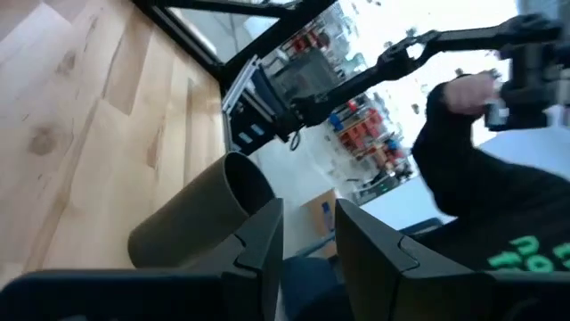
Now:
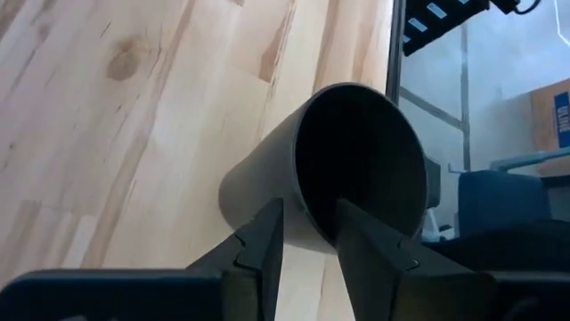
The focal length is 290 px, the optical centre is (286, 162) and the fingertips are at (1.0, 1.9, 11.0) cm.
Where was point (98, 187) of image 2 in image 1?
[23, 238]
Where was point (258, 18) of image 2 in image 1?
[141, 125]
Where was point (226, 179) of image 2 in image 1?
[135, 233]
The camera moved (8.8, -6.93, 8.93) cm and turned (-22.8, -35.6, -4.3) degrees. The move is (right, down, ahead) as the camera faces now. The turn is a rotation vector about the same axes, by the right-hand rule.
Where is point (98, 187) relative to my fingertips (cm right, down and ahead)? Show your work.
In image 1: (23, 238)
Lens distortion: small
Without the rotation = (23, 238) rotated by (22.8, 35.6, 4.3) degrees = (255, 104)
Parallax in x = 255 - 98 = 157 px
Pixels from centre = 255 - 286 = -31 px
Depth = (focal length × move right - pixels from centre × move ahead) / parallax = (290 × 8.8 - (-31) × 8.93) / 157 = (2552 - (-276.83)) / 157 = 2828.83 / 157 = 18.0 cm
Right of the camera ≈ -11.9 cm
Down from the camera ≈ 1.6 cm
From the fingertips = (right, down, depth) - fingertips = (-11.9, 1.6, 18.0) - (1.0, 1.9, 11.0) = (-12.9, -0.3, 7.0) cm
Between the fingers? no
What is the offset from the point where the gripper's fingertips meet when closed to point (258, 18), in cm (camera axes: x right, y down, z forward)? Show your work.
In image 1: (141, 125)
Lens distortion: small
Without the rotation = (141, 125) rotated by (22.8, 35.6, 4.3) degrees = (336, -3)
Parallax in x = 336 - 258 = 78 px
Pixels from centre = 336 - 286 = 50 px
Depth = (focal length × move right - pixels from centre × move ahead) / parallax = (290 × 8.8 - 50 × 8.93) / 78 = (2552 - 446.5) / 78 = 2105.5 / 78 = 27.0 cm
Right of the camera = (x - centre x) × depth / focal length = (258 - 286) × 27.0 / 290 = -2.6 cm
Down from the camera = (y - centre y) × depth / focal length = (18 - 162) × 27.0 / 290 = -13.4 cm
From the fingertips = (right, down, depth) - fingertips = (-2.6, -13.4, 27.0) - (1.0, 1.9, 11.0) = (-3.6, -15.3, 16.0) cm
Between the fingers? no
